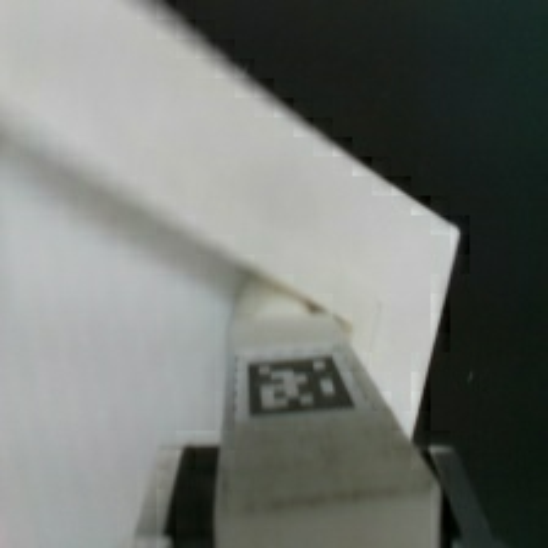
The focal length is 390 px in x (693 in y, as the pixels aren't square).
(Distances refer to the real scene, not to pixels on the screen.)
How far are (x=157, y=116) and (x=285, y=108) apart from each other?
0.05 metres

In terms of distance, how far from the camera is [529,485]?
0.576 ft

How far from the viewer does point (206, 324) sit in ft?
0.47

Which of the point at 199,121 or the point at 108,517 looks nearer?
the point at 199,121

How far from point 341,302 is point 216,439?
0.06 metres

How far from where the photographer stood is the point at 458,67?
0.479ft

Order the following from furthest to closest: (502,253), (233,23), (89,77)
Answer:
(502,253)
(233,23)
(89,77)

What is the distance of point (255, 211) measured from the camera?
115 millimetres

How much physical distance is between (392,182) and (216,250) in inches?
2.70

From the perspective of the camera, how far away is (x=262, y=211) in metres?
0.12

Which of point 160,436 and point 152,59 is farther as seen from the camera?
point 160,436

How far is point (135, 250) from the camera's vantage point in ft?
0.45

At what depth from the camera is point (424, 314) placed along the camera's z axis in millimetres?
126

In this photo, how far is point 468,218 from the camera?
0.15 m

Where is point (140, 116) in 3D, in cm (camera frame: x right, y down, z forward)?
(-3.8, -2.4, 10.7)

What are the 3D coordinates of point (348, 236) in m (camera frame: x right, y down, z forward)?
(0.022, -0.006, 0.120)

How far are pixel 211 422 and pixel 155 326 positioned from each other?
0.03 m

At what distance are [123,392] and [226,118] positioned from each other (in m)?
0.07

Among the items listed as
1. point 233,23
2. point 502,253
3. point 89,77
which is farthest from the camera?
point 502,253

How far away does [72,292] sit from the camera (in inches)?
5.37

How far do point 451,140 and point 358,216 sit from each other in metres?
0.06

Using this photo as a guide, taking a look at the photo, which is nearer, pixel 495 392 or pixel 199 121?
pixel 199 121

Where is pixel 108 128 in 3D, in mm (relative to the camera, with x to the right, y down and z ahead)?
(-46, -22, 106)
